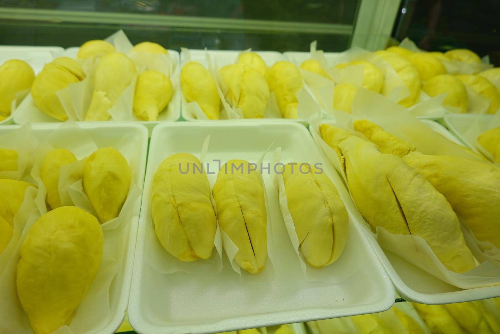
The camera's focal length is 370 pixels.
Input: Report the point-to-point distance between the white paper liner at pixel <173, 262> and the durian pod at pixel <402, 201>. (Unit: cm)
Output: 18.9
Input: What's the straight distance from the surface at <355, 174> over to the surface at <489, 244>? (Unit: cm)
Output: 12.0
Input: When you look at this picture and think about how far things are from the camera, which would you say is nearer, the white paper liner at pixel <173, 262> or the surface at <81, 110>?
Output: white paper liner at pixel <173, 262>
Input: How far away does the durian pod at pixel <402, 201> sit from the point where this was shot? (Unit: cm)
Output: 29.2
